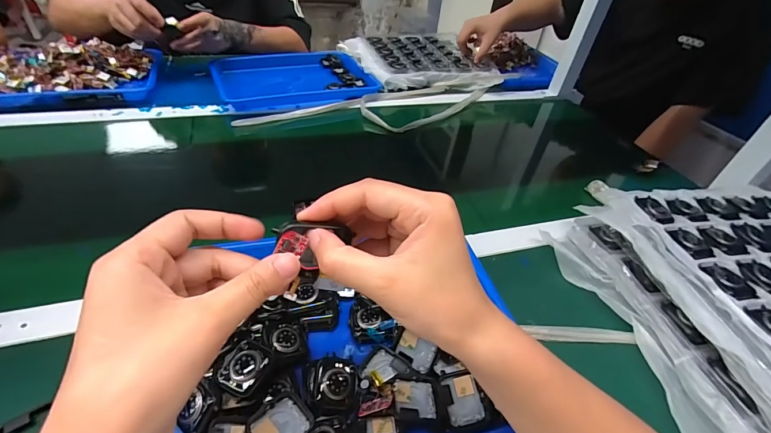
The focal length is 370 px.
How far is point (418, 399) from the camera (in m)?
0.295
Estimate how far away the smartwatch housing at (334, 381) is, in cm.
30.9
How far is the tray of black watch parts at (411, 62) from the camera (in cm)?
90.9
